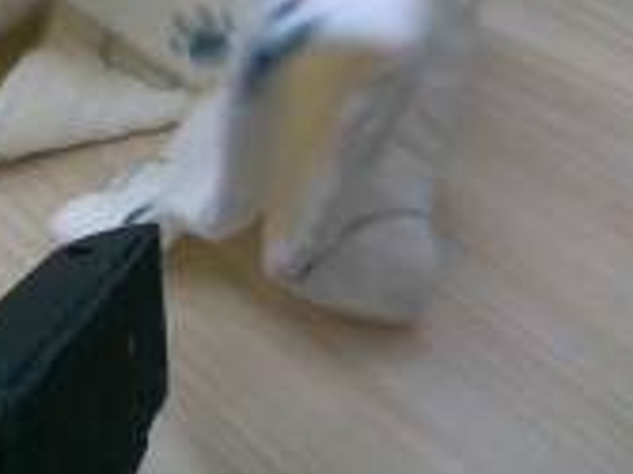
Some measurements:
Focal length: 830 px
Question: Relative to the camera, is the spot at <460, 191> farther off than the spot at <274, 161>? Yes or no?
Answer: yes

Question: Camera-to-spot at <214, 214> range?
Answer: 6.2 inches

Question: Estimate how far from the lens the spot at <85, 81> is.
Answer: 8.4 inches

Question: Along the viewing direction, how far away is the spot at <138, 100>?
Answer: 8.5 inches

Question: camera to the spot at <468, 123> distance pls
Answer: 8.6 inches

